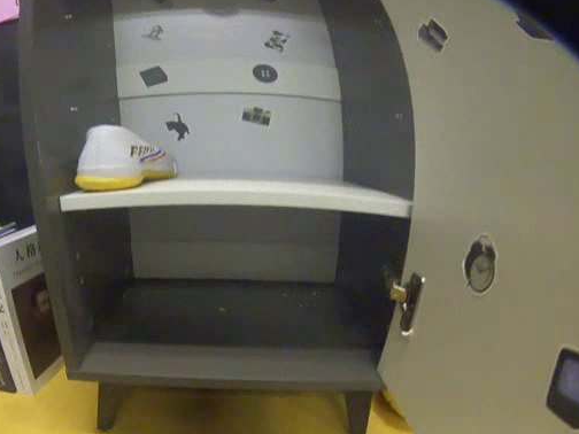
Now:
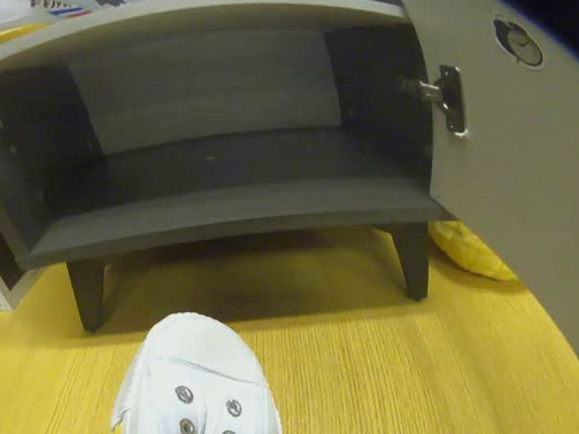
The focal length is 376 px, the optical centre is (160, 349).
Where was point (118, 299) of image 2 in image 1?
[128, 405]
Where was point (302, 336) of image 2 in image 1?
out of view
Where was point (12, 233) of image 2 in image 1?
[69, 353]
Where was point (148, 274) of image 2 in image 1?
[153, 391]
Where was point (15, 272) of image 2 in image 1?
[42, 363]
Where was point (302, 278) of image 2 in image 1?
[273, 413]
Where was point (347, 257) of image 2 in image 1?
[309, 400]
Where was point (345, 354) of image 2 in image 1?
out of view
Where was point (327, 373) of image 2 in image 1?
out of view
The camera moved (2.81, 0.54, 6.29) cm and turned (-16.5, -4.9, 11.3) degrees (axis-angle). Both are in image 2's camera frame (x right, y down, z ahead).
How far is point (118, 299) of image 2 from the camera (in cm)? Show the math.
Same point in image 1: (128, 405)
Lens distortion: too large to triangulate
Depth by eye ≈ 24.0 cm
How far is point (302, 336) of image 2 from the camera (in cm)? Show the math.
Same point in image 1: out of view, so can't triangulate
Depth by eye ≈ 18.4 cm
